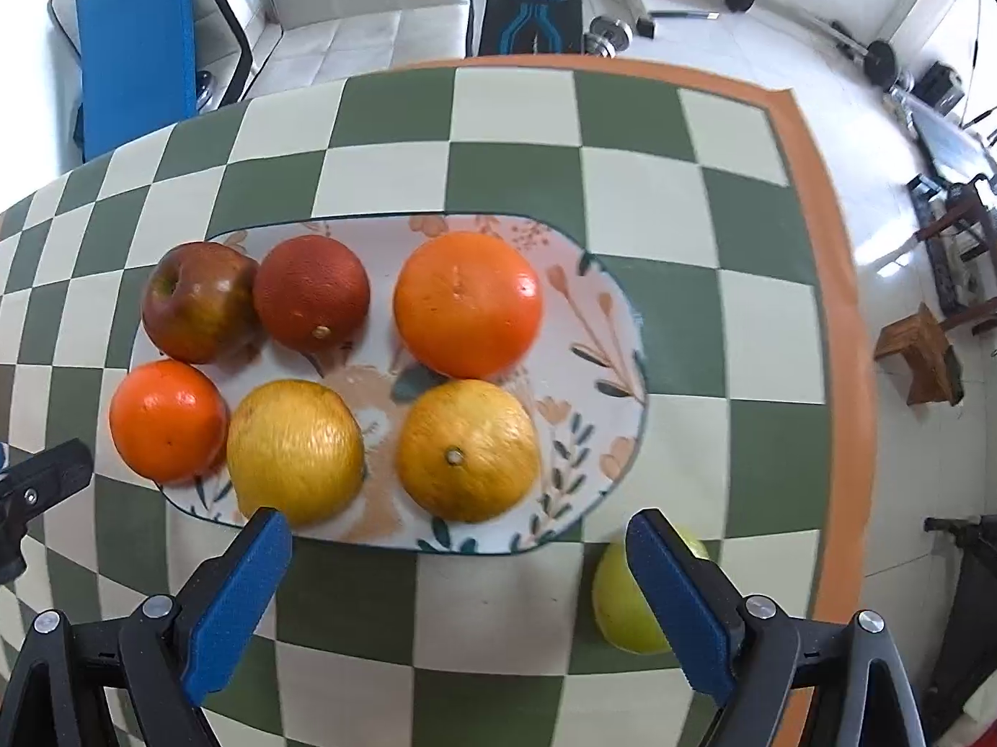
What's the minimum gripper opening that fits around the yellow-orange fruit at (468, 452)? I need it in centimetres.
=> 5.4
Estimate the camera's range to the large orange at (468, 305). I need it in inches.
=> 6.5
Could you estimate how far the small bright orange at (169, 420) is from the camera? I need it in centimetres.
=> 16.9
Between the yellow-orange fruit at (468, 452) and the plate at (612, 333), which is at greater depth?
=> plate
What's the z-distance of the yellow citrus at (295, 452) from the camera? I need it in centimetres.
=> 16.5
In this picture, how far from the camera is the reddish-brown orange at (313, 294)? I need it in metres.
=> 0.173
